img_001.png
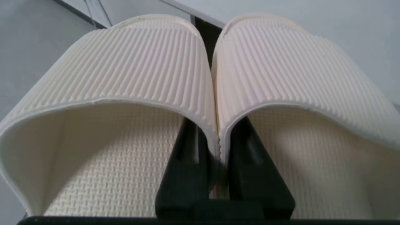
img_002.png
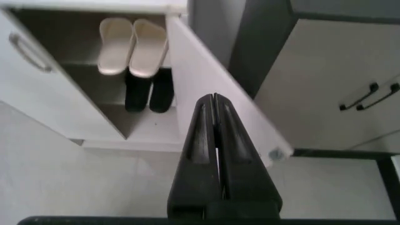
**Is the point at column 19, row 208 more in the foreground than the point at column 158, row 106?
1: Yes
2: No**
2

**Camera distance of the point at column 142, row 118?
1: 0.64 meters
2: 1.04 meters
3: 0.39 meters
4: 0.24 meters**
2

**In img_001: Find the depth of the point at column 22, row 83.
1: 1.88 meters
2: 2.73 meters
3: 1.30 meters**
3

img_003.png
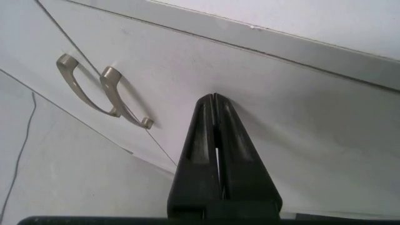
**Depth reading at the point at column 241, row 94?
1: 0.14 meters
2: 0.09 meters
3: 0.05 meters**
1

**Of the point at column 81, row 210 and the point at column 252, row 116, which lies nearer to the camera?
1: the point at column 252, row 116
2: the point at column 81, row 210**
1

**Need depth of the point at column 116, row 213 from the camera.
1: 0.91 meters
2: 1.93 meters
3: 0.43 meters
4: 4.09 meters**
1

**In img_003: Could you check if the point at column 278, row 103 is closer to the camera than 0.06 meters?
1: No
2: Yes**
1

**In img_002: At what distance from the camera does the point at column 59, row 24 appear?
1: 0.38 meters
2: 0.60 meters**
2

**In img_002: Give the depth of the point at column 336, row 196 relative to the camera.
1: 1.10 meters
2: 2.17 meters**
1

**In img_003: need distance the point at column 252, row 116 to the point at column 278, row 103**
0.03 meters

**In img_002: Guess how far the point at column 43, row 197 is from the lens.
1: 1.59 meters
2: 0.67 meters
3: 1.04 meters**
3

